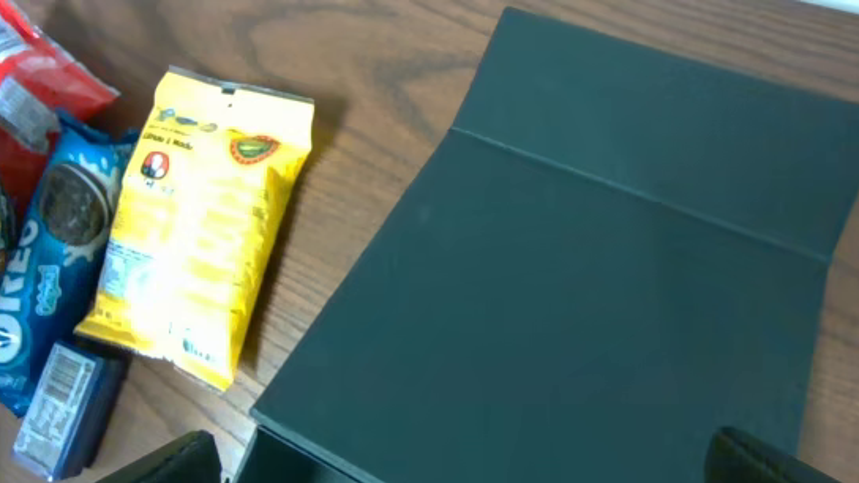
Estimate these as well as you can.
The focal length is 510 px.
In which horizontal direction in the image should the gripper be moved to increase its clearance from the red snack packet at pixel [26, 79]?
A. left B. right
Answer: B. right
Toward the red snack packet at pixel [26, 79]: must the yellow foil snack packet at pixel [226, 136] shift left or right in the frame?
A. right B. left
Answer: B. left
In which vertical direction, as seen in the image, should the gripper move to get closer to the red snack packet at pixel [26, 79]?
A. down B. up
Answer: B. up
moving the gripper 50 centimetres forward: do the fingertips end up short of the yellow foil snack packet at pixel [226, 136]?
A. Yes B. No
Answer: B. No
